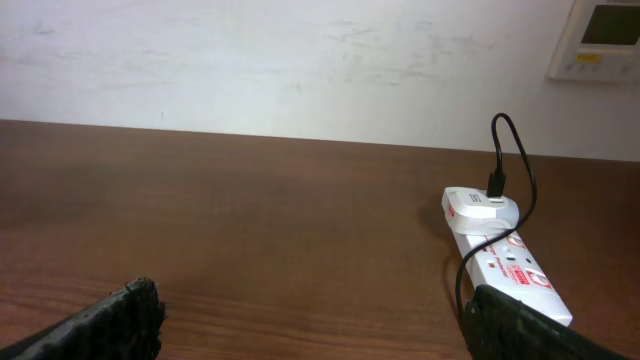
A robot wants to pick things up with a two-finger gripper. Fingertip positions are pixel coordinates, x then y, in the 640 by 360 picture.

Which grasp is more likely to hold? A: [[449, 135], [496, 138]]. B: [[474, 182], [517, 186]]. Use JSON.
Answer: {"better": "B", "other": "off_balance"}

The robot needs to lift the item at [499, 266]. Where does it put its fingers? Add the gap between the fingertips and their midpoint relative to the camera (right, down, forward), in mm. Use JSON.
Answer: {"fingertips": [[483, 184], [508, 184]], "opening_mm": 28, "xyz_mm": [191, 6, 345]}

